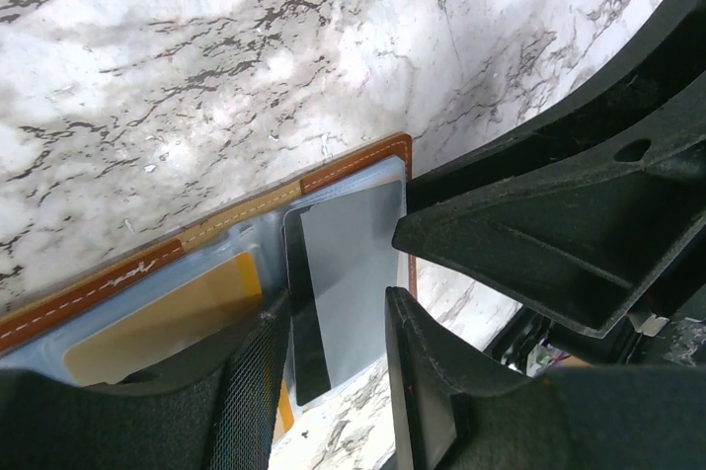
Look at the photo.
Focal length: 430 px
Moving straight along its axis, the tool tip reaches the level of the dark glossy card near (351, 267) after 2 cm.
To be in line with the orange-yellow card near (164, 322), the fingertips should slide 5 cm left.
